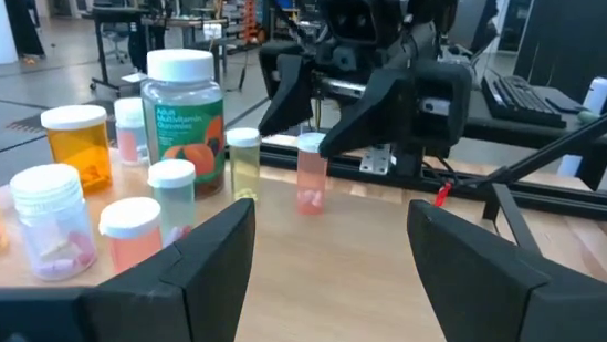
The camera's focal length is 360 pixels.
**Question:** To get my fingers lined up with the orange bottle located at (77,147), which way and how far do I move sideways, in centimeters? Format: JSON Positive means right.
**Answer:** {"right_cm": -18.6}

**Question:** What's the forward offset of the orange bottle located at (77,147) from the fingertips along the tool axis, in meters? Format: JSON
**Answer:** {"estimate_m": 0.167}

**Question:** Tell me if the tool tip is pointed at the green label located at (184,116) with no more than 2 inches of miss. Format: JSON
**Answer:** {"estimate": false}

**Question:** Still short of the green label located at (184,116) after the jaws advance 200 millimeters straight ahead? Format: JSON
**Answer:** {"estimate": false}

